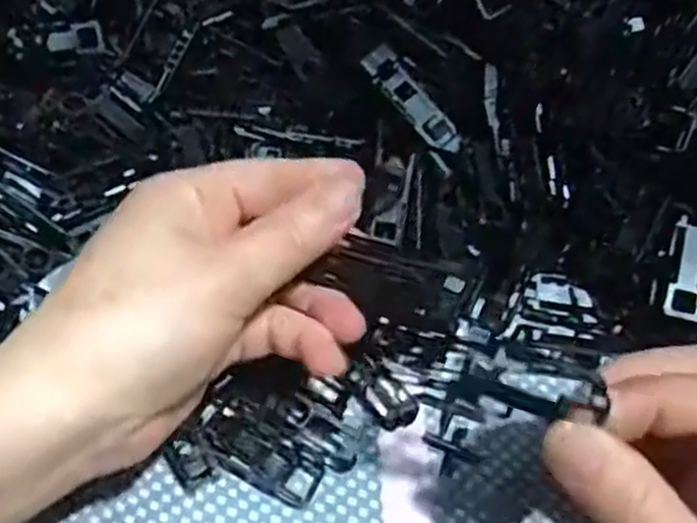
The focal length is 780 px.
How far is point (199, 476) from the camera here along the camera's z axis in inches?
10.91

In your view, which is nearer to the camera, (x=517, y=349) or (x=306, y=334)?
(x=306, y=334)

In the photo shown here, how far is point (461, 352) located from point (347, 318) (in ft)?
0.278

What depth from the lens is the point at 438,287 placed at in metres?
0.318

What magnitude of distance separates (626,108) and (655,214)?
4.4 cm

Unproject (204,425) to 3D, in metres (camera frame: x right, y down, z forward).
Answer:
(-0.053, 0.061, 0.288)

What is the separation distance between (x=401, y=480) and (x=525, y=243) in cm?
10.7

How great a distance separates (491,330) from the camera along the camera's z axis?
31.6cm

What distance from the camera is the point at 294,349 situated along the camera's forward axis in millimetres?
240

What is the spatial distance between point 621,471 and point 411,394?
4.54 inches

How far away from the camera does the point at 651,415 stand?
0.203 m

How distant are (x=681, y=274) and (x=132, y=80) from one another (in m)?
0.235

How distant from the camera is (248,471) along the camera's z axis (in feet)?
0.919

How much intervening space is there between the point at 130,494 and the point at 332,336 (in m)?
0.098

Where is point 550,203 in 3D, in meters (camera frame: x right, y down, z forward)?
(0.082, -0.023, 0.320)

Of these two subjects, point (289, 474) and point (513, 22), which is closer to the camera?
point (289, 474)

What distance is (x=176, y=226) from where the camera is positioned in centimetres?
21.5

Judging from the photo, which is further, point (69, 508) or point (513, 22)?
point (513, 22)

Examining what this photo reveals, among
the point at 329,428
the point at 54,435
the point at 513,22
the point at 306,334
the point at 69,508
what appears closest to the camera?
the point at 54,435

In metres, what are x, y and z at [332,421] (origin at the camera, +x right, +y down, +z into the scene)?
(-0.006, 0.060, 0.295)

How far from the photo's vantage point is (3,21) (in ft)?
1.054

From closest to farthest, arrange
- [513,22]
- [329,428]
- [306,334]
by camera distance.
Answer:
[306,334], [329,428], [513,22]

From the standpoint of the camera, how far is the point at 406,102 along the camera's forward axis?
0.317 meters
